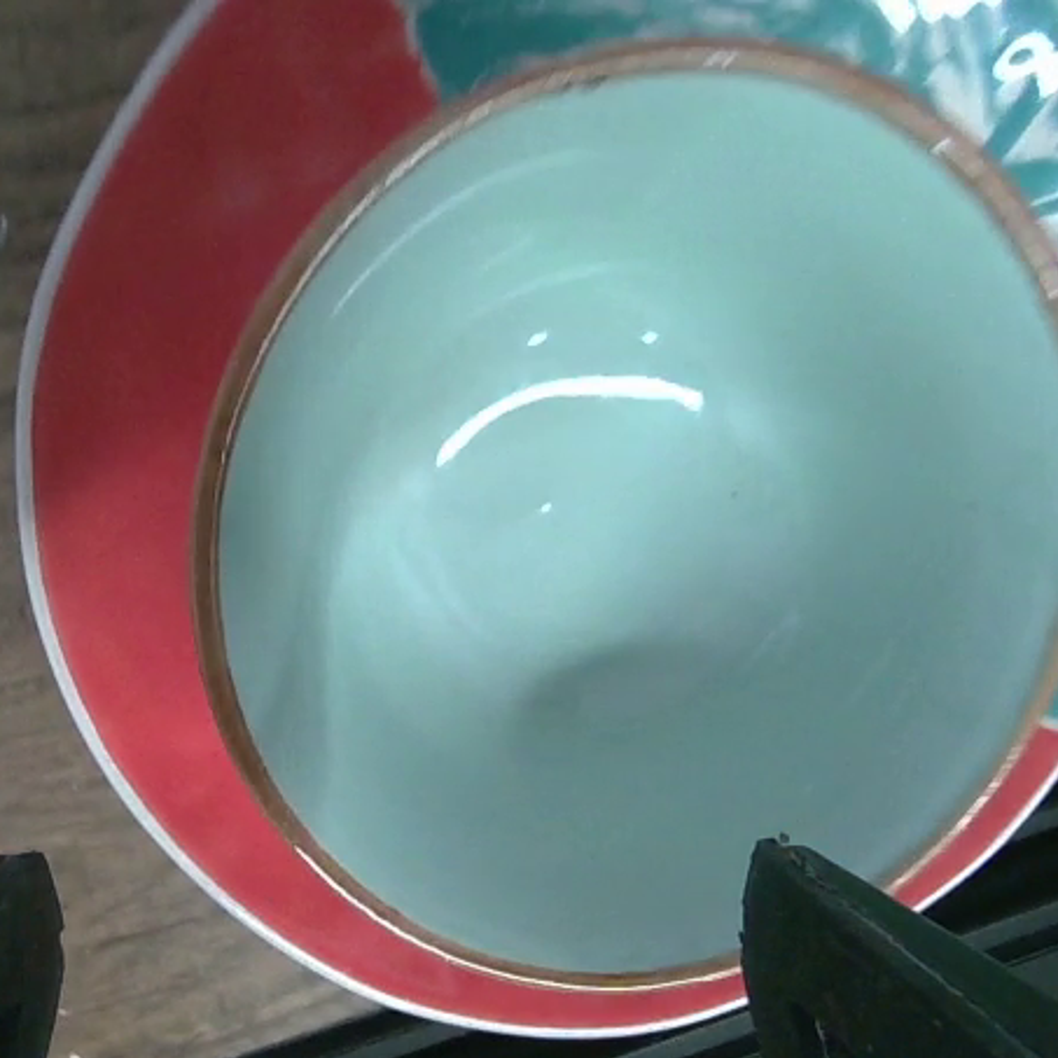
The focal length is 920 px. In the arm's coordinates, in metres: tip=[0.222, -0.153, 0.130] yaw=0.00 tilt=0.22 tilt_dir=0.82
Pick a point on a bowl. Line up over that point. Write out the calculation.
Bowl: pixel (652, 468)
Where the gripper would land: (317, 579)
Error right in the picture ~ 0.062 m
Error up in the picture ~ 0.030 m
Picture right, in the arm's axes = (cos(yaw), sin(yaw)) = (cos(0.00), sin(0.00)) = (1.000, 0.000)
Picture up, in the arm's axes = (-sin(yaw), cos(yaw)) = (0.000, 1.000)
Move = error right * picture right + error up * picture up = 0.062 * (1.000, 0.000) + 0.030 * (0.000, 1.000) = (0.062, 0.030) m
Target = tip + move = (0.222, -0.153) + (0.062, 0.030) = (0.284, -0.123) m
Distance to move = sqrt(0.062**2 + 0.030**2) = 0.069 m
Already lined up (within 0.02 m)? 0.069 >= 0.02, so no
